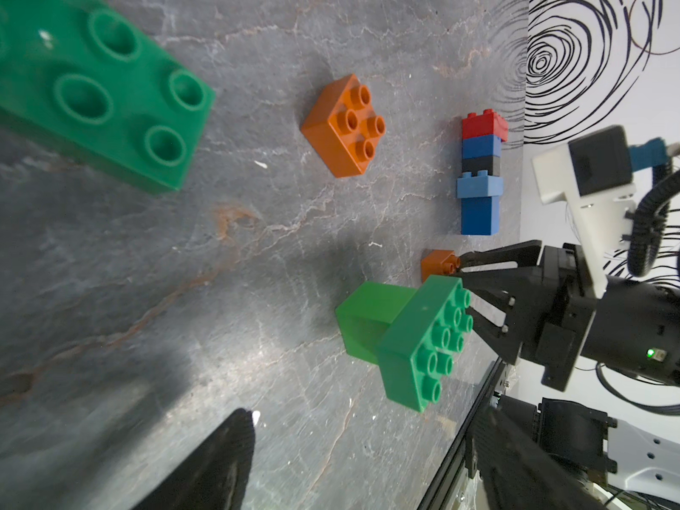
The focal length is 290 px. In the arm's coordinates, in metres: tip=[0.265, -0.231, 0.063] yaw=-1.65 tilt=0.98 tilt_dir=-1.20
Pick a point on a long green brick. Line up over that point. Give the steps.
Long green brick: at (61, 71)
Where the gripper would land: (264, 371)
Error right in the picture ~ -0.058 m
Error up in the picture ~ 0.091 m
Picture right, in the arm's axes = (cos(yaw), sin(yaw)) = (cos(-1.65), sin(-1.65)) = (-0.079, -0.997)
Picture up, in the arm's axes = (-sin(yaw), cos(yaw)) = (0.997, -0.079)
Move = error right * picture right + error up * picture up = -0.058 * (-0.079, -0.997) + 0.091 * (0.997, -0.079) = (0.095, 0.051) m
New position = tip + move = (0.265, -0.231) + (0.095, 0.051) = (0.360, -0.180) m
Distance to move = sqrt(0.095**2 + 0.051**2) = 0.108 m
Lined up already (within 0.02 m)? 0.108 >= 0.02, so no
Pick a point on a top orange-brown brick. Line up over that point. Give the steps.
Top orange-brown brick: at (344, 128)
Where the gripper would land: (264, 371)
Error right in the picture ~ 0.031 m
Error up in the picture ~ 0.102 m
Picture right, in the arm's axes = (cos(yaw), sin(yaw)) = (cos(-1.65), sin(-1.65)) = (-0.079, -0.997)
Picture up, in the arm's axes = (-sin(yaw), cos(yaw)) = (0.997, -0.079)
Move = error right * picture right + error up * picture up = 0.031 * (-0.079, -0.997) + 0.102 * (0.997, -0.079) = (0.099, -0.039) m
New position = tip + move = (0.265, -0.231) + (0.099, -0.039) = (0.364, -0.270) m
Distance to move = sqrt(0.099**2 + (-0.039)**2) = 0.106 m
Lined up already (within 0.02 m)? 0.106 >= 0.02, so no
